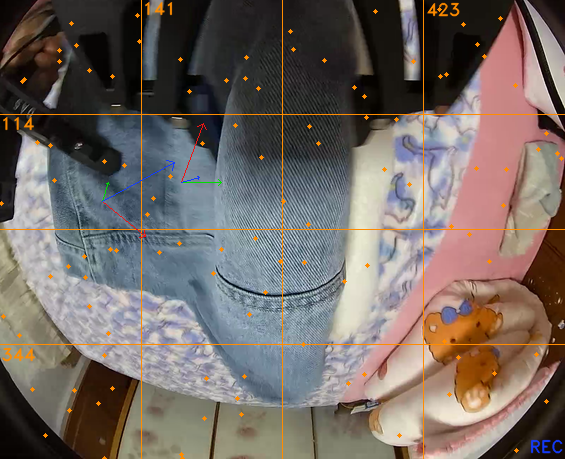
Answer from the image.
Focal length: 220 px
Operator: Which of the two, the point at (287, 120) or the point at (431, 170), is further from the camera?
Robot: point at (431, 170)
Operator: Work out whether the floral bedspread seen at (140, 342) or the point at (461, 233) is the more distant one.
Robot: floral bedspread seen at (140, 342)
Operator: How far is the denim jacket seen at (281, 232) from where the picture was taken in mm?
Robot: 83
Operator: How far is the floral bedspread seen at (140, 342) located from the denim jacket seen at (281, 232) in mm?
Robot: 717
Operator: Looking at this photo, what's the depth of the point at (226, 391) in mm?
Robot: 647
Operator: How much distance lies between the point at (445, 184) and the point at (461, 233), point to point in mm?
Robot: 159
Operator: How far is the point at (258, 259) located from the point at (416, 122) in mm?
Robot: 273
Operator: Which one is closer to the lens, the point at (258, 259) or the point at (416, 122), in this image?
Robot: point at (258, 259)
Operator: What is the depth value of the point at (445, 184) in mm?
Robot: 257
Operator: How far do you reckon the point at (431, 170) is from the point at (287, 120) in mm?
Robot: 275
